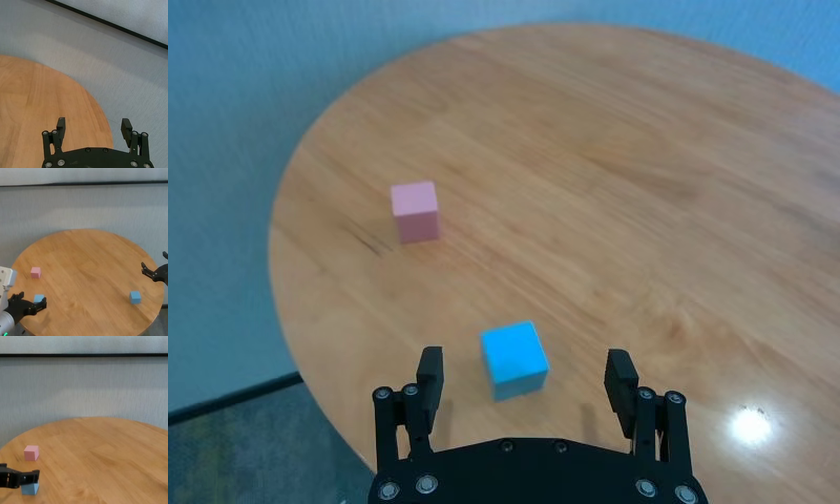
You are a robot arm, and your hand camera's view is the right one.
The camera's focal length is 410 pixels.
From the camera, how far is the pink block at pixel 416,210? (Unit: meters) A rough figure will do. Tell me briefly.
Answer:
Roughly 0.28 m from the viewpoint.
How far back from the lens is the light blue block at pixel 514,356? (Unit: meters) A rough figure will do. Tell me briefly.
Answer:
0.22 m from the camera.
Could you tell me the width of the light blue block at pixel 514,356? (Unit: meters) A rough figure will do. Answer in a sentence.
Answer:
It measures about 0.03 m.
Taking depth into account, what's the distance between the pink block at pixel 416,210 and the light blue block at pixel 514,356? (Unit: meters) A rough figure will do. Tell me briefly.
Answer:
Straight line: 0.12 m.
